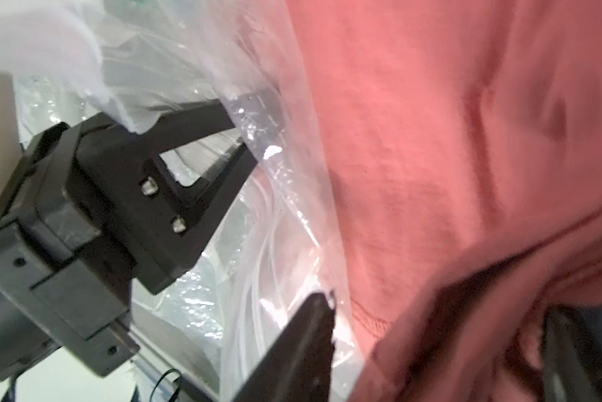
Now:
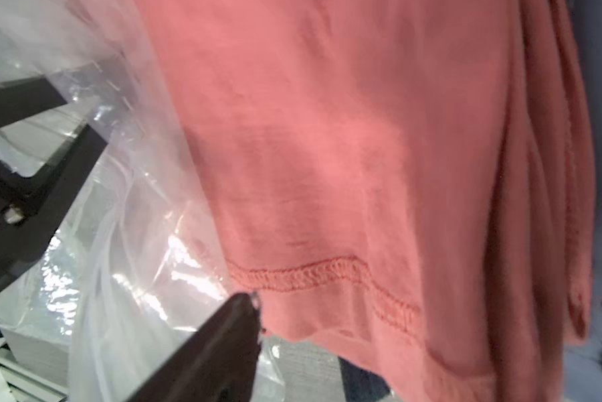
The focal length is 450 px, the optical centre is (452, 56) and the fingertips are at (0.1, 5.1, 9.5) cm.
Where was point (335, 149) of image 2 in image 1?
[477, 217]
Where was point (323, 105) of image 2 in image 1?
[471, 173]
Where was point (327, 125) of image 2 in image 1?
[473, 193]
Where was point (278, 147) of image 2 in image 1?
[420, 204]
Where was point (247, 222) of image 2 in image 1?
[380, 270]
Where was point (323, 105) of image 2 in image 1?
[471, 173]
